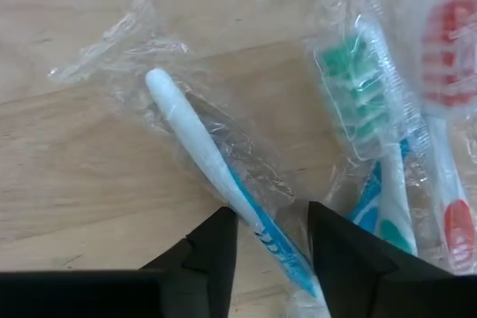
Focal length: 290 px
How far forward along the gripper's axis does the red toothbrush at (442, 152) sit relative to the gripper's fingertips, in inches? Approx. 0.4 inches.
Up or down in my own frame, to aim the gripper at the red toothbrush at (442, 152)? Up.
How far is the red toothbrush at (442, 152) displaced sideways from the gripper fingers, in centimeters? Right: 6.8 centimeters.
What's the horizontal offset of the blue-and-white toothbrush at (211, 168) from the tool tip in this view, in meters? Left: 0.022 meters.
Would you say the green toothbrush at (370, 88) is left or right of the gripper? Right.
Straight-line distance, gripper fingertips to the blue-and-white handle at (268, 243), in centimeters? Approx. 1.2 centimeters.
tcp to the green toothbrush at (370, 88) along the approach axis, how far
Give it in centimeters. Approx. 1.2 centimeters.
